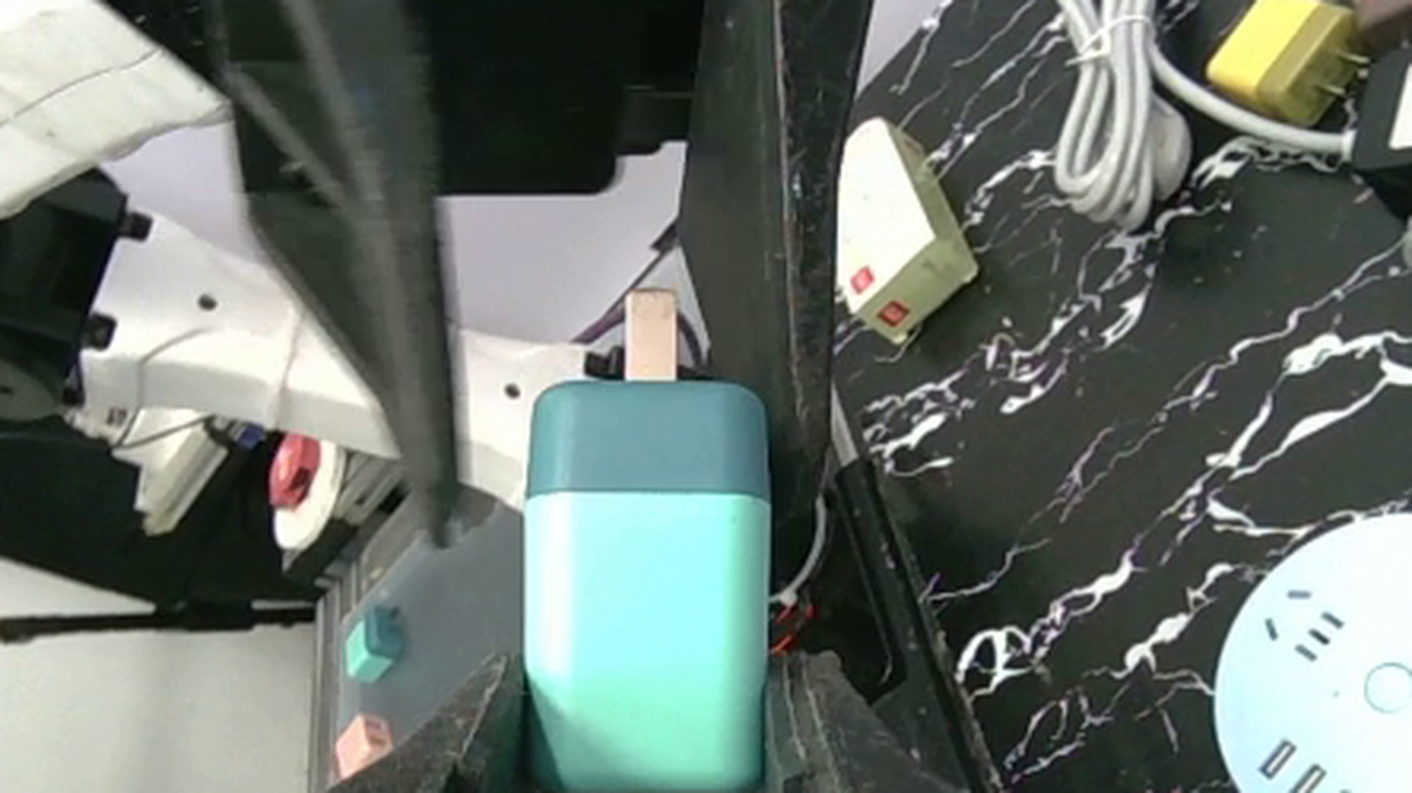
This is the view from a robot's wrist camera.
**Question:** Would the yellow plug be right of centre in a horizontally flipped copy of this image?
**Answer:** No.

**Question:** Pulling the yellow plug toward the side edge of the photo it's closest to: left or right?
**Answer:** Right.

